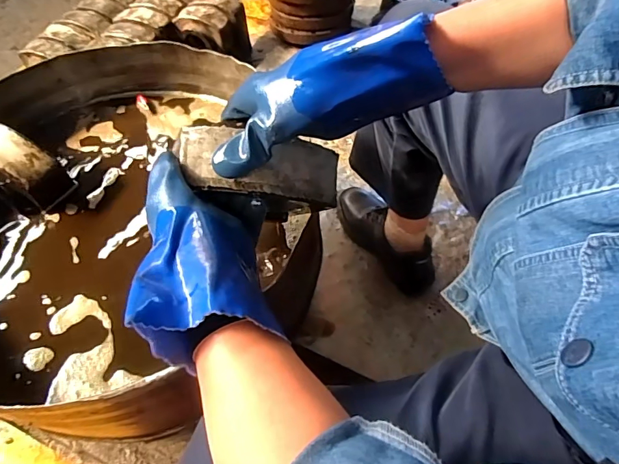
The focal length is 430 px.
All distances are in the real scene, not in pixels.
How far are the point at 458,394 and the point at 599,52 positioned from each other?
0.251 metres

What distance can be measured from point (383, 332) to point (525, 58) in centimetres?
61.3

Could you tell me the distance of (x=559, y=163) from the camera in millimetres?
265

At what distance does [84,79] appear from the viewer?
76.3 centimetres

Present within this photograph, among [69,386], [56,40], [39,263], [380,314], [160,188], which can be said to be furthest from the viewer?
[56,40]

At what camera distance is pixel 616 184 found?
0.717ft

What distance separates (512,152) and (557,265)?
0.294 meters

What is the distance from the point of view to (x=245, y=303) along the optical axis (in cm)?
29.3

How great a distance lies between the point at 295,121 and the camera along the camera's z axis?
362 millimetres

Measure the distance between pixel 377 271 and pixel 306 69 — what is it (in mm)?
632

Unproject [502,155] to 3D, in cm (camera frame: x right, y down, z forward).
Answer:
(23.0, -9.1, 52.2)

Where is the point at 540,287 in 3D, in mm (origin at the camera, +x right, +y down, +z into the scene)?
(142, 34, 268)

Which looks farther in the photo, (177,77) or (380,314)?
(380,314)

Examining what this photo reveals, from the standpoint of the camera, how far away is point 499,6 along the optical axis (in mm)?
337

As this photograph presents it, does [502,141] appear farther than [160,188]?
Yes

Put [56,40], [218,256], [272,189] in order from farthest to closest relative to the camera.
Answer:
[56,40]
[272,189]
[218,256]

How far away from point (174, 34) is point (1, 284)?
86.4cm

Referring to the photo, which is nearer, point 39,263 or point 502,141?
point 502,141

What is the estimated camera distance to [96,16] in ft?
4.002

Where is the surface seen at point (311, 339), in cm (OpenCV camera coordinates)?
(0.2, 20.8, 83.7)

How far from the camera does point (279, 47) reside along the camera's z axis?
132.2cm

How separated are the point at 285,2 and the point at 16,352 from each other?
3.673 feet

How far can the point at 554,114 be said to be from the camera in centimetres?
48.4
